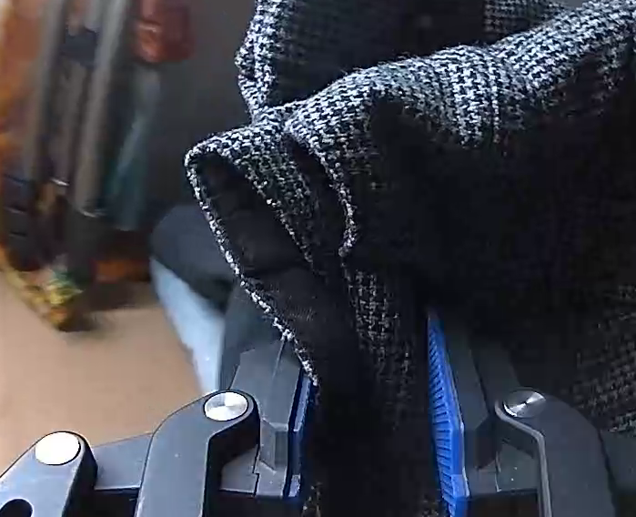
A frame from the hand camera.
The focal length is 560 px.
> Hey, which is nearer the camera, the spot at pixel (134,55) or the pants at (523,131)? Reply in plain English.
That would be the pants at (523,131).
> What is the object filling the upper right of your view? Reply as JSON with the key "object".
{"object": "black-and-white patterned fabric"}
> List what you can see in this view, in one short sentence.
I can see my gripper's two jaws with blue pads, a black-and-white woven cloth, a tan floor, something light blue and dark behind the cloth, and some blurry items in the background.
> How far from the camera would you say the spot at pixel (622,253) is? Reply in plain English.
0.114 m, roughly.
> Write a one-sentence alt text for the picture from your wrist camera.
A dark gripper with blue-lined jaws reaches around a fold of black-and-white patterned fabric above a tan floor.
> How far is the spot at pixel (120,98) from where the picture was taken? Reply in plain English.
It's roughly 0.269 m from the lens.
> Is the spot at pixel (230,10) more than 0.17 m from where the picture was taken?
Yes.
